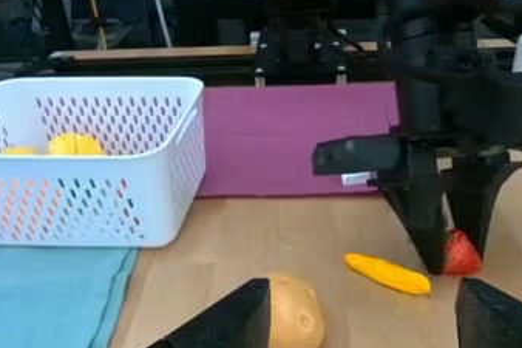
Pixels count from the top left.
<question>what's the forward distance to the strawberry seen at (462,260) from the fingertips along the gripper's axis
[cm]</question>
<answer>21.1 centimetres</answer>
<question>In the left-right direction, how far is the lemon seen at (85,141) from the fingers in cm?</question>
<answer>left: 21.4 centimetres</answer>
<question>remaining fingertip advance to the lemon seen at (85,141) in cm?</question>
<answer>32.8 centimetres</answer>
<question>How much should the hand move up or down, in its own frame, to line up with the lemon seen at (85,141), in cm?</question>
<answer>down: 3.3 centimetres</answer>
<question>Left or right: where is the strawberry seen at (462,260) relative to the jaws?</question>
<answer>right</answer>
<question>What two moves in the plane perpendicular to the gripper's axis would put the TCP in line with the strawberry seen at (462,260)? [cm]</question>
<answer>right: 8.5 centimetres / down: 9.0 centimetres</answer>
